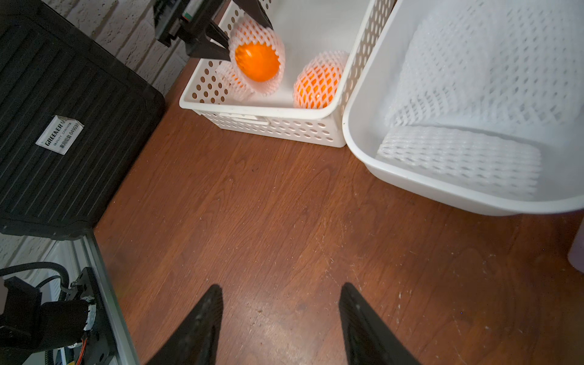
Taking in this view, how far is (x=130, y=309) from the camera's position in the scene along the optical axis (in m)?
0.328

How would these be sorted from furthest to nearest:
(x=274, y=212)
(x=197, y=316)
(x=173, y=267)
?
(x=173, y=267) → (x=274, y=212) → (x=197, y=316)

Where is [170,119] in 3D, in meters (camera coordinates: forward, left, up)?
(0.470, 0.254, 0.127)

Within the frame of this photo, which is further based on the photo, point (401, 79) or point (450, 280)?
point (401, 79)

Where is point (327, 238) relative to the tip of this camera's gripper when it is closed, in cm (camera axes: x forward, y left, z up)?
(12.7, -4.9, -0.9)

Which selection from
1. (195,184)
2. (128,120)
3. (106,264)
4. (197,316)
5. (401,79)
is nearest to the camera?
(197,316)

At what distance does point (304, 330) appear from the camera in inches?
8.01

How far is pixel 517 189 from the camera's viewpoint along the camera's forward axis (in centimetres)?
13.3

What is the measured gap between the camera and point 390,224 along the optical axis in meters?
0.199

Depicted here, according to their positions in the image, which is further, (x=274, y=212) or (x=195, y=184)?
(x=195, y=184)

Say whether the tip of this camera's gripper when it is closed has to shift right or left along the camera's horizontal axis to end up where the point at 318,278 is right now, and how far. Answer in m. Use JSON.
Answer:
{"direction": "right", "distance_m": 0.037}

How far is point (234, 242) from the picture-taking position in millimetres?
278

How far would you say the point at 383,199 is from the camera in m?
0.209

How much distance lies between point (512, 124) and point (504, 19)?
10.5cm

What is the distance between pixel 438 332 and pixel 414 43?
0.831 feet

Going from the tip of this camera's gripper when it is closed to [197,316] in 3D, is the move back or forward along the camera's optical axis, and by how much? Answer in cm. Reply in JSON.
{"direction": "back", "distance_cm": 2.1}

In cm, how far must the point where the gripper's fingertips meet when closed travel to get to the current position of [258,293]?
16.3

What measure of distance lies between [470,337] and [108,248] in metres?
0.556

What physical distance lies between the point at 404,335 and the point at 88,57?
605mm

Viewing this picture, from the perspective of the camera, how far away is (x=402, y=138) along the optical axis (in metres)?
0.175

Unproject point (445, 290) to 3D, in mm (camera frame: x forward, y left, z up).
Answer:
(165, -132, -84)

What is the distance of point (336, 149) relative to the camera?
25.3 centimetres

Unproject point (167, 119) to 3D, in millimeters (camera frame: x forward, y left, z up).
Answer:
(477, 267, 129)

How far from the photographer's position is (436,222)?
0.182 meters

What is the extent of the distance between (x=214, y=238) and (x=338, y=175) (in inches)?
7.64

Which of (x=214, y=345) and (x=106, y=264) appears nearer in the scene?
(x=214, y=345)

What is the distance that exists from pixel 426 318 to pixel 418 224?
0.070 metres
